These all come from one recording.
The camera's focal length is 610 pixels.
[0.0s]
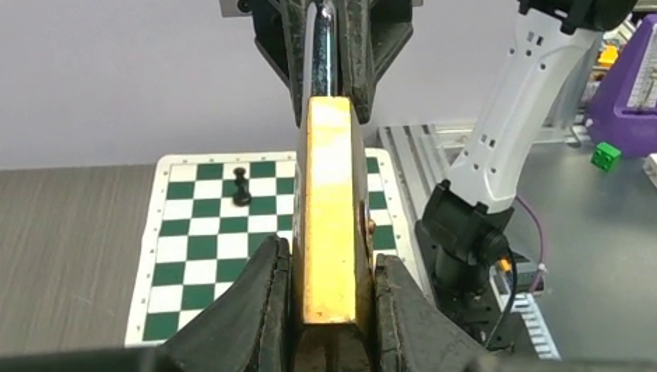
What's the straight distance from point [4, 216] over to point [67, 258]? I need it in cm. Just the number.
12.6
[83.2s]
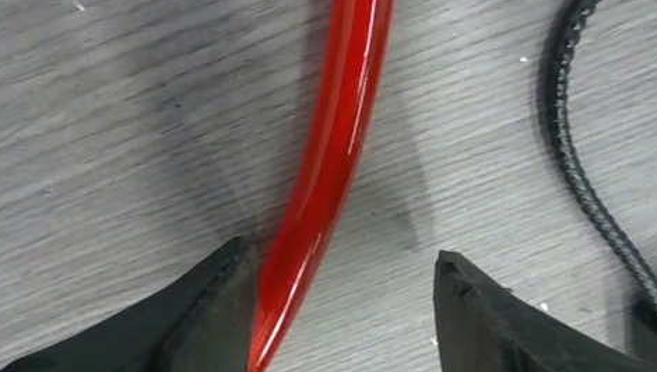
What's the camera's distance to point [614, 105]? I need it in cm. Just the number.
15.1
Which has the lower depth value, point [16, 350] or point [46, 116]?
point [46, 116]
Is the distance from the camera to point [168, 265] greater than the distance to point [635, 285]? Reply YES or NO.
NO
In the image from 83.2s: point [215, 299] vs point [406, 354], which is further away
point [406, 354]
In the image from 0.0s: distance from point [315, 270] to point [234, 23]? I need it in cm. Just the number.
74.8
